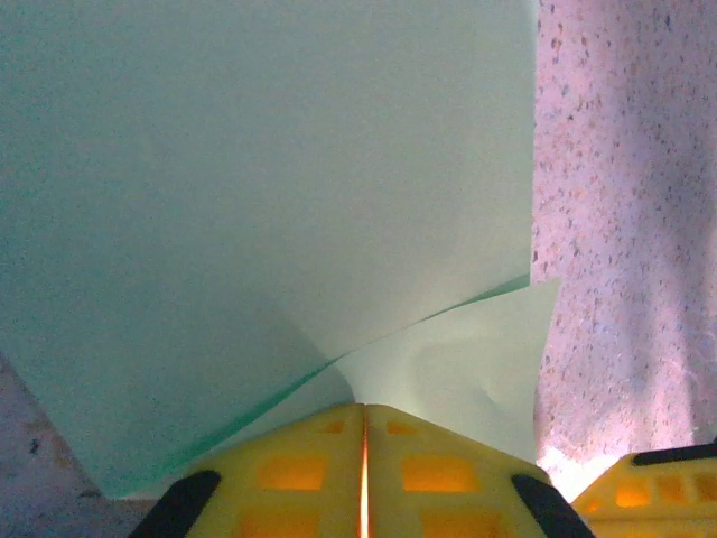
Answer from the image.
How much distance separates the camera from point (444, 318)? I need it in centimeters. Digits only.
10.6
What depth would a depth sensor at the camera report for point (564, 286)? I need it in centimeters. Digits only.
14.0
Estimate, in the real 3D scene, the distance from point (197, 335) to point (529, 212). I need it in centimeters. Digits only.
9.2
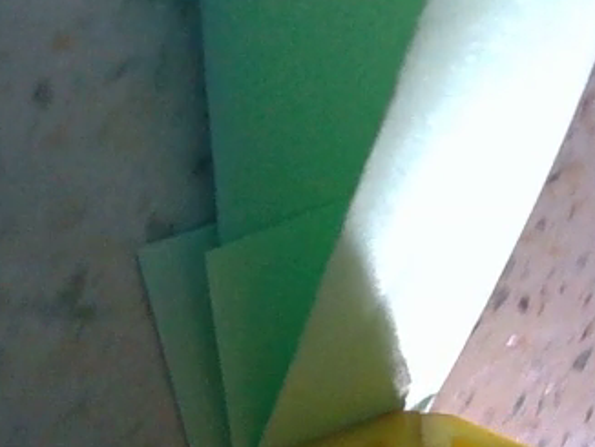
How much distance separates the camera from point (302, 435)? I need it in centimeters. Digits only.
8.5
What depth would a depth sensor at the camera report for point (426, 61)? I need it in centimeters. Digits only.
7.9
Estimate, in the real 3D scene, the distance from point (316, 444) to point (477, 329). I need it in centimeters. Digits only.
2.8
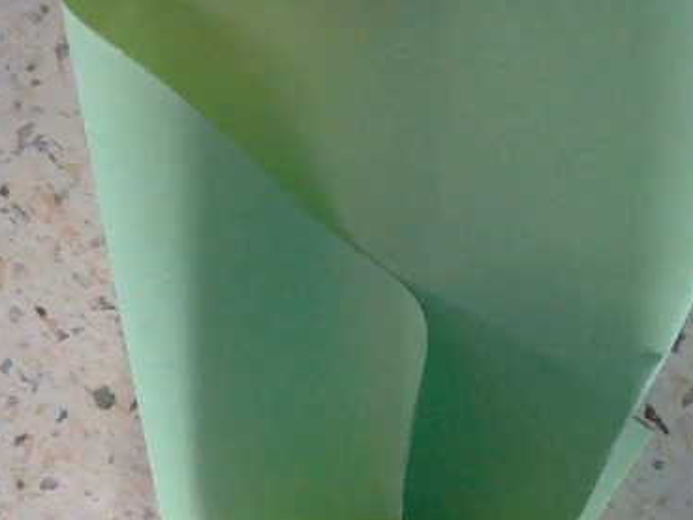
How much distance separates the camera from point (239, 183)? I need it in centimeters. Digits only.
10.0
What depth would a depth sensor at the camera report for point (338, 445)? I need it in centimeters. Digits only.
9.3
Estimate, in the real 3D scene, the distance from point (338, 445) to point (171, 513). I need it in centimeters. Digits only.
2.9
